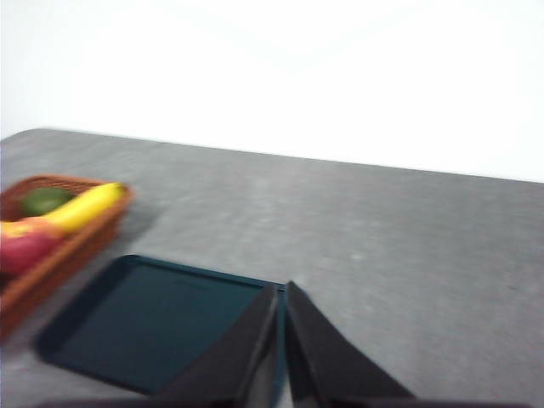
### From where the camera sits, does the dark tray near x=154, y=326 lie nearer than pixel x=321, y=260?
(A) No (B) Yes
B

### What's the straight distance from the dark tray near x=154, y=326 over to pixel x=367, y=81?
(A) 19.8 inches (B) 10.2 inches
A

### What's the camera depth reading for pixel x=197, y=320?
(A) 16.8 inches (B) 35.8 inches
A

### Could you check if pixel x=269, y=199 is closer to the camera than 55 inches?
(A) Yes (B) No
A

